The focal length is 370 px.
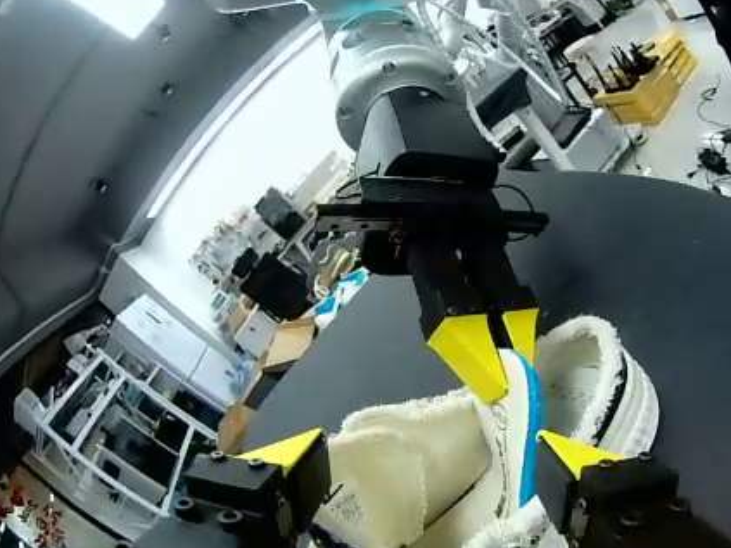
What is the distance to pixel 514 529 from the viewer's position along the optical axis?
0.10 m

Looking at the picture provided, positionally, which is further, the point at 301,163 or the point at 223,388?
the point at 301,163

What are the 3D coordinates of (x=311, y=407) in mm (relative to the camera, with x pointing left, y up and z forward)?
(79, -181, 480)

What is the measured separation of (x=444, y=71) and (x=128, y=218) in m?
5.07

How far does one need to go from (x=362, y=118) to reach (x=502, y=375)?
188 millimetres

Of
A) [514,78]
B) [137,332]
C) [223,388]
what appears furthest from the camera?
[223,388]

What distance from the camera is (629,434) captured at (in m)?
0.11

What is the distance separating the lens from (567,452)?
0.08 m

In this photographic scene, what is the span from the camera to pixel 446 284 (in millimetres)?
161

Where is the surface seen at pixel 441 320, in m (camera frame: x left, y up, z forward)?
(-0.032, -0.020, 0.150)

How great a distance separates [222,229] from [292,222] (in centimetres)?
106.9

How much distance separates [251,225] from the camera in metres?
4.61

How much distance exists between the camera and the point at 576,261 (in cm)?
24.9

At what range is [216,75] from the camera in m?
3.76

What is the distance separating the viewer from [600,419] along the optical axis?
0.364 ft

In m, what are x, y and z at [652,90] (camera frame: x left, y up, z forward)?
(-1.519, 1.098, 1.382)

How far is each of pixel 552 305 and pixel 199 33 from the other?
456.2 centimetres

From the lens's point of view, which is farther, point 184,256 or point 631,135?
point 184,256

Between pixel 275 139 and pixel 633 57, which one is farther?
pixel 275 139

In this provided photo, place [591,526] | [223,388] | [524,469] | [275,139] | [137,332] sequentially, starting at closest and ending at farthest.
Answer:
[591,526], [524,469], [137,332], [223,388], [275,139]

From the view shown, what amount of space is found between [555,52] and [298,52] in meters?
3.42

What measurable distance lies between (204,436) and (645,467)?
3883mm

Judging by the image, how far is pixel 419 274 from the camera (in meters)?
0.17
